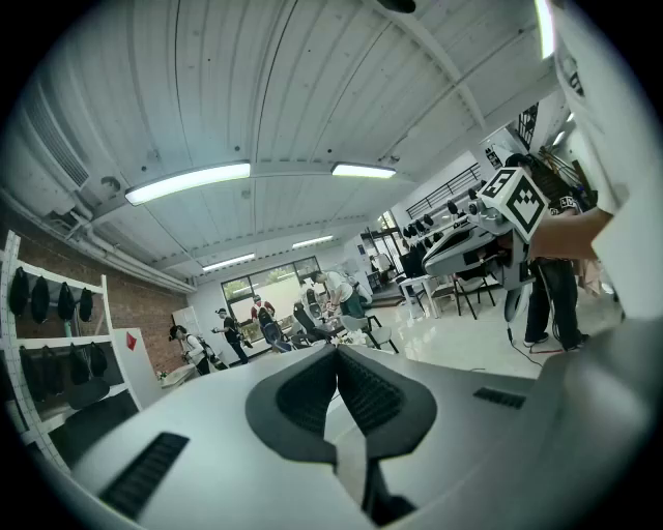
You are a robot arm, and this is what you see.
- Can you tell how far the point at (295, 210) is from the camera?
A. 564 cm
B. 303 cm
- B
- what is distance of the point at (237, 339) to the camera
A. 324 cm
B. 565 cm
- A
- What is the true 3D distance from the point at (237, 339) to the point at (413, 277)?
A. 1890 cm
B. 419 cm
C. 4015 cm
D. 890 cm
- B
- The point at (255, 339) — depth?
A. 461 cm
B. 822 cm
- A
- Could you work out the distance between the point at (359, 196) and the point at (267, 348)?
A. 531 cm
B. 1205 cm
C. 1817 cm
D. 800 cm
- A
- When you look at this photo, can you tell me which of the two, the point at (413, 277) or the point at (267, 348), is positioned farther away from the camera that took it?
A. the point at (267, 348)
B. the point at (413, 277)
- A
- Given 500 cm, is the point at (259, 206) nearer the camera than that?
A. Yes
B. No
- A
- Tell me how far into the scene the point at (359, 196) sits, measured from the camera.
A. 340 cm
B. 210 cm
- A
